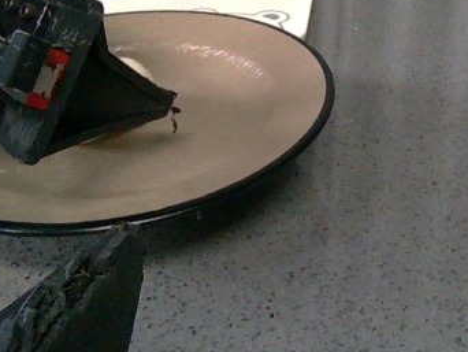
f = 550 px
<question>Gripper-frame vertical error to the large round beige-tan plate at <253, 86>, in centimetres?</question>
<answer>Down by 7.9cm</answer>
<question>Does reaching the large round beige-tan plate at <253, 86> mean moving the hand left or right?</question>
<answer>Left</answer>
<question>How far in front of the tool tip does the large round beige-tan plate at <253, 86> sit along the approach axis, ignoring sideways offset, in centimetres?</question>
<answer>Approximately 21.7cm</answer>
